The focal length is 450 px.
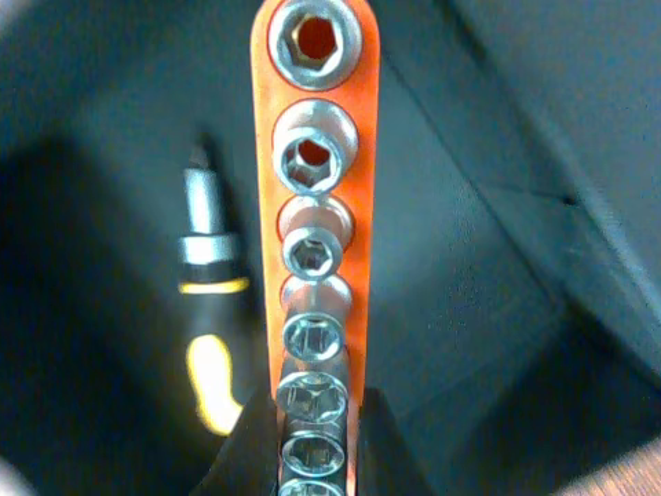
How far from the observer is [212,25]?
0.17 meters

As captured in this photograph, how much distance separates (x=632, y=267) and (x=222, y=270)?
0.434ft

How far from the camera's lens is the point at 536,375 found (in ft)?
0.58

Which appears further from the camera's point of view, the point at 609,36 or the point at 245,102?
the point at 245,102

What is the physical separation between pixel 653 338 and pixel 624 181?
0.156ft

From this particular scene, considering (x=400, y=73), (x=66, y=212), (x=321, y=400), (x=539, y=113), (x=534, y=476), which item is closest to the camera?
(x=321, y=400)

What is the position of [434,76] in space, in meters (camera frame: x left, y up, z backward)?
(-0.032, 0.053, -0.138)

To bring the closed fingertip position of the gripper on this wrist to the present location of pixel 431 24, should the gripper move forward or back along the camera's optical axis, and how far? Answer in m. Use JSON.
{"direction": "forward", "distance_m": 0.018}

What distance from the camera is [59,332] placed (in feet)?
0.61

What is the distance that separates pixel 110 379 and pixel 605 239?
0.636ft

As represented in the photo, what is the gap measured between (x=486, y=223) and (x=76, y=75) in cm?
16.7

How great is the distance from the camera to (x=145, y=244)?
0.19 m

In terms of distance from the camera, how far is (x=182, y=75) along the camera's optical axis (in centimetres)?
17.4

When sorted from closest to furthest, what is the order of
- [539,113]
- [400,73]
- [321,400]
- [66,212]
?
1. [321,400]
2. [539,113]
3. [400,73]
4. [66,212]

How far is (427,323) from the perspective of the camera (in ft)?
0.66

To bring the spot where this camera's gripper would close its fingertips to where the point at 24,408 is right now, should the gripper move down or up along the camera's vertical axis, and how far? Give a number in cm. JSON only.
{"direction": "down", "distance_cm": 2.1}

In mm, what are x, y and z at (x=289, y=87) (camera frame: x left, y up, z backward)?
(6, 22, -62)

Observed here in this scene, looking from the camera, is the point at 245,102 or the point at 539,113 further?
the point at 245,102

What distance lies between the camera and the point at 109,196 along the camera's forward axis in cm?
18.7

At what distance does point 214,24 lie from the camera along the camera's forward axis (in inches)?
6.65

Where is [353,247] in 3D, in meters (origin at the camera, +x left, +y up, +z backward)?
(-0.004, 0.000, -0.072)

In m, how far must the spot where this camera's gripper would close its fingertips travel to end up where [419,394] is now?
0.13

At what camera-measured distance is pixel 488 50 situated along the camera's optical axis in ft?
0.33

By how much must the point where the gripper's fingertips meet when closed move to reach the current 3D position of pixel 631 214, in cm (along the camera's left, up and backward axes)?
(-7.6, 4.3, -1.4)

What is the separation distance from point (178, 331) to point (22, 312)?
0.203ft

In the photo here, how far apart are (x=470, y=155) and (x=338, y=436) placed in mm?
121

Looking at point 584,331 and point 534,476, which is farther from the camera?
point 584,331
